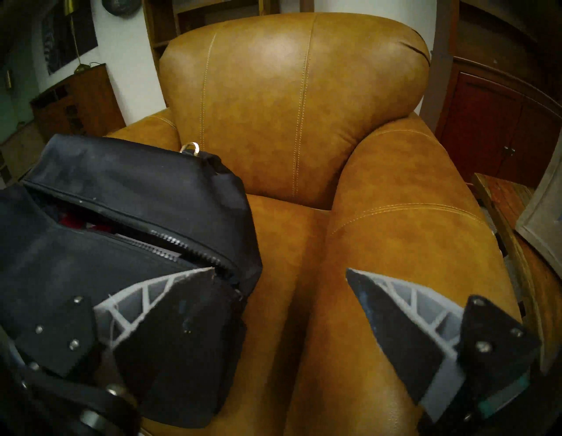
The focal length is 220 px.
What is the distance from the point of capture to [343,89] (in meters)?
0.462

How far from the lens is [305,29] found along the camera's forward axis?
0.455 meters

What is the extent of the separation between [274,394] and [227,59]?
0.710m

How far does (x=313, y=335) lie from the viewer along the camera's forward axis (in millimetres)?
235

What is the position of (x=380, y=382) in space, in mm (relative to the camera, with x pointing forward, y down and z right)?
(148, 135, 83)

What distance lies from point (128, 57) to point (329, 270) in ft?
8.088

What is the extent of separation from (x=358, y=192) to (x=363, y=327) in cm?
23.1

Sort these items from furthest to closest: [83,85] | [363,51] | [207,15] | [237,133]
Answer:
[83,85] → [207,15] → [237,133] → [363,51]

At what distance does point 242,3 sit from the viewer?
1085 millimetres

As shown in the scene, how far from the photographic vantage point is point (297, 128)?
50.6cm

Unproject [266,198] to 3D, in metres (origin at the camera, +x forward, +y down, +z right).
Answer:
(0.563, -0.041, -0.030)

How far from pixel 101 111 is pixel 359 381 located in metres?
2.830

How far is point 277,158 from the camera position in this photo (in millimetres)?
543

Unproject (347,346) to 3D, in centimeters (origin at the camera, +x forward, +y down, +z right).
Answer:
(18.8, 12.4, 6.5)

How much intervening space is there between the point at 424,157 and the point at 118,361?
1.535ft

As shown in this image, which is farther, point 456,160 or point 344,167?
point 456,160

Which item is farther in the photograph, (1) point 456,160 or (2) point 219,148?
(1) point 456,160

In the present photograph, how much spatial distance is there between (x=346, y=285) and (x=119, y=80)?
106.18 inches

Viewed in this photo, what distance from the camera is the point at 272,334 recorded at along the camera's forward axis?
0.992ft

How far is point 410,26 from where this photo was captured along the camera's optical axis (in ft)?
3.239

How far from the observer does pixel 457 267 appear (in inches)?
7.59

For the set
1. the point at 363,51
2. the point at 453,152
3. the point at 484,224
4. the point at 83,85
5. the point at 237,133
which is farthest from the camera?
the point at 83,85

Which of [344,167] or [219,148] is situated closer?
[344,167]
